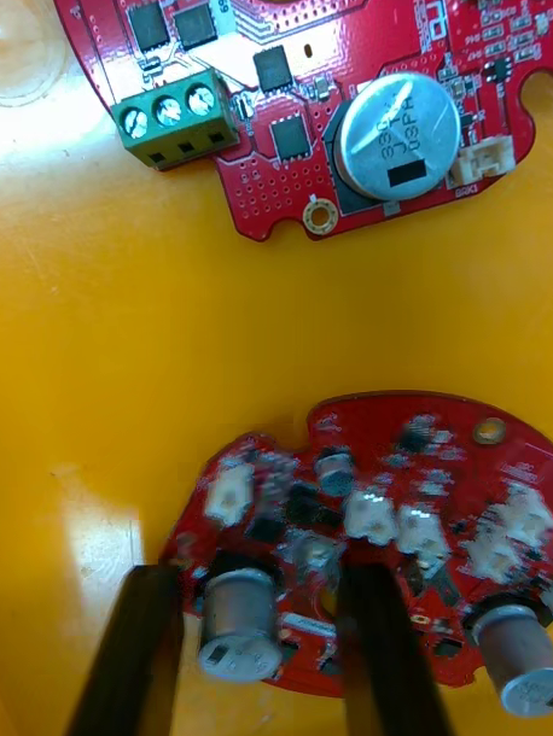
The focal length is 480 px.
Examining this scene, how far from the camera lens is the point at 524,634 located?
0.349 ft

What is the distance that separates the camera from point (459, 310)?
99 millimetres

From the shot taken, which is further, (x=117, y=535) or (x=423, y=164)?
(x=117, y=535)

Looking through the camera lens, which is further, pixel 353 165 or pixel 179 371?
pixel 179 371

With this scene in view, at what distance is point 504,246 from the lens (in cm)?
9.6

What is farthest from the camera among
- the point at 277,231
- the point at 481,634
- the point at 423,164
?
the point at 481,634

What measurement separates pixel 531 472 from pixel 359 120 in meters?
0.08

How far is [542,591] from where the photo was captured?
0.11 meters

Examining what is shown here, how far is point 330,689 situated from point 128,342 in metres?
0.10

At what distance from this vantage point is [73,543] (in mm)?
106

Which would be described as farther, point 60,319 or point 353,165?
point 60,319

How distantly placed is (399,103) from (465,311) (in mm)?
50

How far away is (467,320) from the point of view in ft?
0.33

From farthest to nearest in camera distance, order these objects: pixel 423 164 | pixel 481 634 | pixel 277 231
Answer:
pixel 481 634, pixel 277 231, pixel 423 164

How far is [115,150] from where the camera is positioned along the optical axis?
3.20 inches

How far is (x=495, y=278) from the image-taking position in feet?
0.32

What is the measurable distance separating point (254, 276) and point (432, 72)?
0.147 feet

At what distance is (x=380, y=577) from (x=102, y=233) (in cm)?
8.8

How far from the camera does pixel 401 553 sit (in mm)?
103

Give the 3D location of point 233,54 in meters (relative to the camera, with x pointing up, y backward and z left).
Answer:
(0.050, -0.074, 0.007)

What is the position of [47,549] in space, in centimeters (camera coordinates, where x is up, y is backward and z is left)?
(-4.1, -10.6, 5.2)

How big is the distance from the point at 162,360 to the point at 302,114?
2.04 inches

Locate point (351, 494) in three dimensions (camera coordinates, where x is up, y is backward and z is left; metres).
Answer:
(-0.026, -0.098, -0.015)
